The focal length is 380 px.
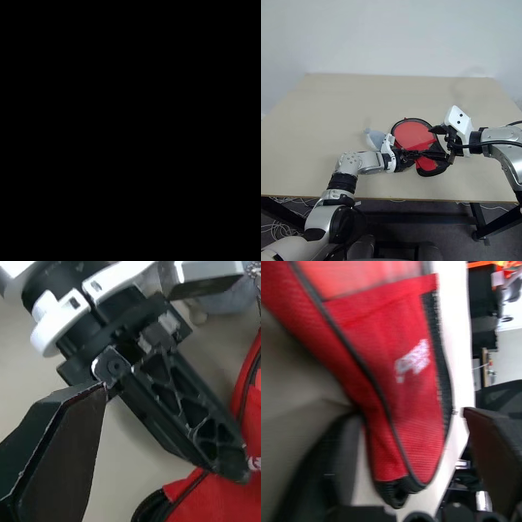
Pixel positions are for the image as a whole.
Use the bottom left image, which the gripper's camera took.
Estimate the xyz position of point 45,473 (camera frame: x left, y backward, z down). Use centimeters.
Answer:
(1.4, -7.0, 1.4)

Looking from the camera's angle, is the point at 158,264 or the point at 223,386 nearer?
the point at 158,264

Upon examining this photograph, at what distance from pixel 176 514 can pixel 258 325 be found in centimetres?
14.7

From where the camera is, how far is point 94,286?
0.561ft

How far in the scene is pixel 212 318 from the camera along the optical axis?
0.27 meters

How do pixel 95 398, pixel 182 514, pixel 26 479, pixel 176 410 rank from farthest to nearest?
pixel 182 514
pixel 176 410
pixel 95 398
pixel 26 479

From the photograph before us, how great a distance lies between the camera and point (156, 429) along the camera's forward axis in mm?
172

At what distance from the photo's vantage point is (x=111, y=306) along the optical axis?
17.2 centimetres

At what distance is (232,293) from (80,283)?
11.8 cm

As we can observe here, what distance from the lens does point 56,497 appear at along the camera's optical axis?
0.242 feet

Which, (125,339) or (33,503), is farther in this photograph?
(125,339)

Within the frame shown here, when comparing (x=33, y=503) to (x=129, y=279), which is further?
(x=129, y=279)

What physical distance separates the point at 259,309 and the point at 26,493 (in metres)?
0.25

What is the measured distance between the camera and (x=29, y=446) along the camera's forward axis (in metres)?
0.07

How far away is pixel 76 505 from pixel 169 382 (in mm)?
82

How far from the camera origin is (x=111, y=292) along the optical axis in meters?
0.17

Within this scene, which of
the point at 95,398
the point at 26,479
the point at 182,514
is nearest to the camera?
the point at 26,479

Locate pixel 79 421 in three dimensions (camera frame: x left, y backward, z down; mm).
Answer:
(11, -86, 6)

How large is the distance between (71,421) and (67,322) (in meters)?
0.09

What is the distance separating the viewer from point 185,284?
0.18 m

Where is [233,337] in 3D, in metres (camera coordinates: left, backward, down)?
(-0.073, -0.266, -0.039)

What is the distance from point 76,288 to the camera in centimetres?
17.5

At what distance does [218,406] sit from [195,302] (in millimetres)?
119
